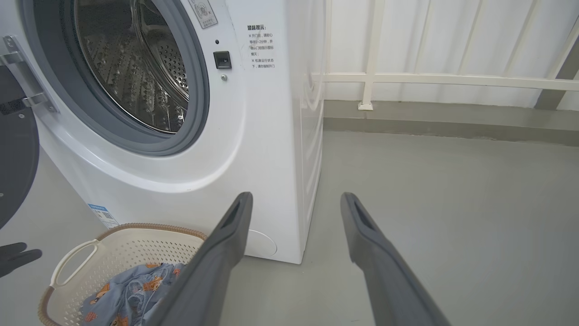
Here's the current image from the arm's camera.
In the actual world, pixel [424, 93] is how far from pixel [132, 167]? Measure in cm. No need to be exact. approx 121 centimetres
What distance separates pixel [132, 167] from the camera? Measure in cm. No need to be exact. Maybe 47 centimetres.
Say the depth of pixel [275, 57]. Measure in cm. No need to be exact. It's 26 centimetres away.
